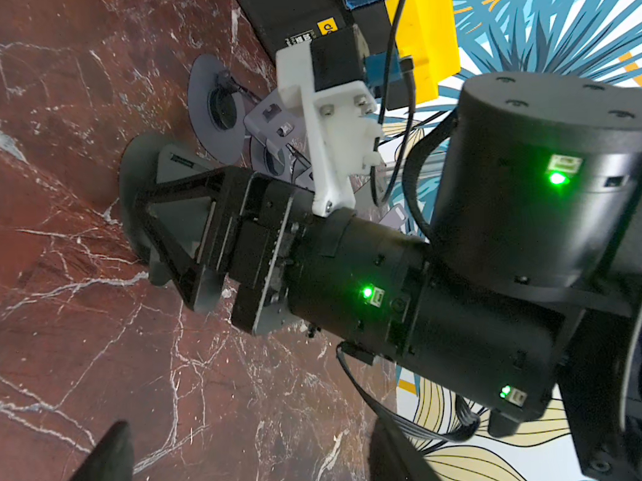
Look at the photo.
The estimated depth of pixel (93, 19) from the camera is 21.2 cm.
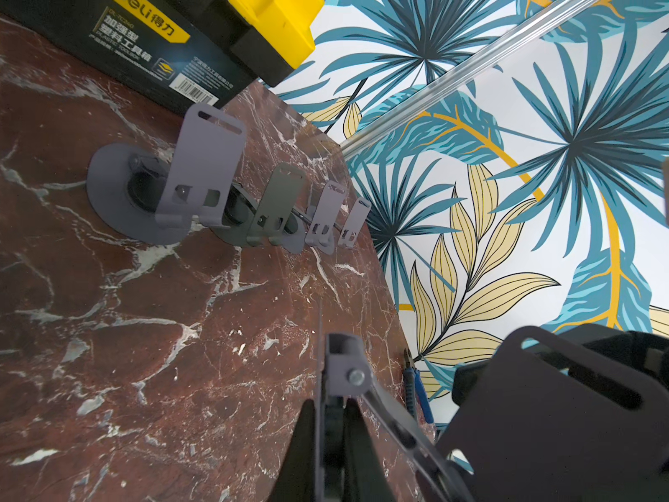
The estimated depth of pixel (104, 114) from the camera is 23.0 cm.
